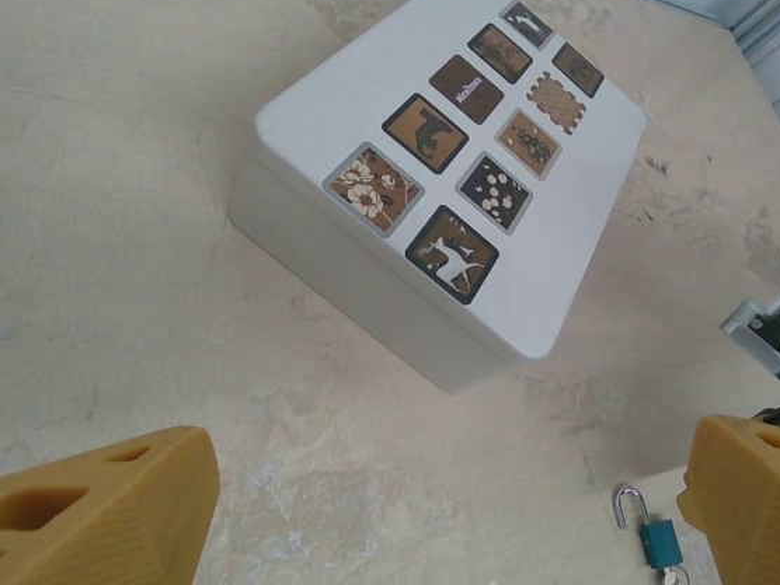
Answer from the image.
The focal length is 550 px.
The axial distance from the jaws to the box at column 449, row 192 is 8 in.
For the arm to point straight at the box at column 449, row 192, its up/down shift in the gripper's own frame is 1 in down.
